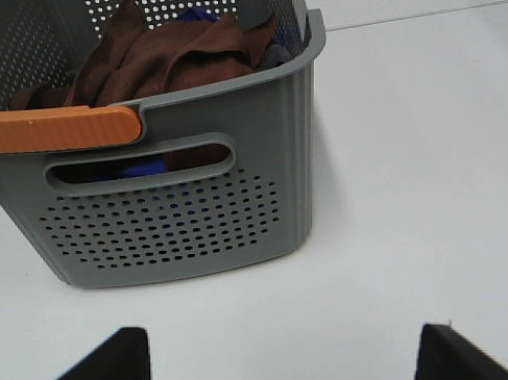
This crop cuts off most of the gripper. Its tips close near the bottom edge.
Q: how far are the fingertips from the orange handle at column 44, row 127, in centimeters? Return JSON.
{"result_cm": 23}

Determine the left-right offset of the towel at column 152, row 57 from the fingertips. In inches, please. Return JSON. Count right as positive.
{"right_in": -4}

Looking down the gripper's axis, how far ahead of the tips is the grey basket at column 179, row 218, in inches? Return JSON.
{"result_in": 10}

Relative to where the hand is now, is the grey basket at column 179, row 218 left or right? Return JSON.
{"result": "left"}

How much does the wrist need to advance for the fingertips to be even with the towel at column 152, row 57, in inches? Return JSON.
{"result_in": 13}

